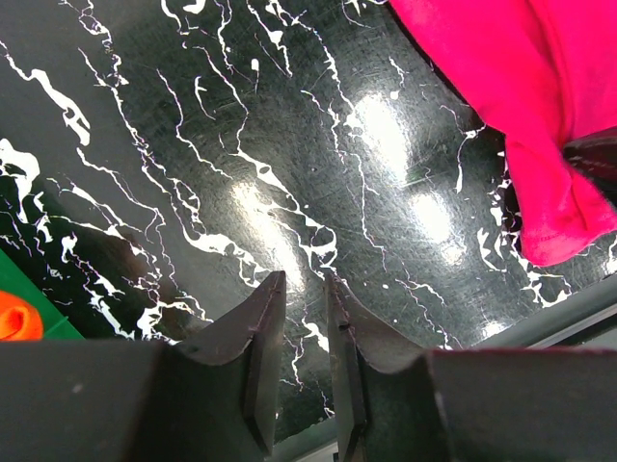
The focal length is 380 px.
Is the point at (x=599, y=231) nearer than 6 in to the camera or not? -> No
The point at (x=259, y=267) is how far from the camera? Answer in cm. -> 27.2 cm
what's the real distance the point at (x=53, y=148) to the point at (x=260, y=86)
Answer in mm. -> 144 mm
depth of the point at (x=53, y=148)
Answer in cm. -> 24.7 cm
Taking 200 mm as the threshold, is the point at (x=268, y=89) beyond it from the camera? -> Yes
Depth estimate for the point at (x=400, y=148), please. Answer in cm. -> 25.0 cm
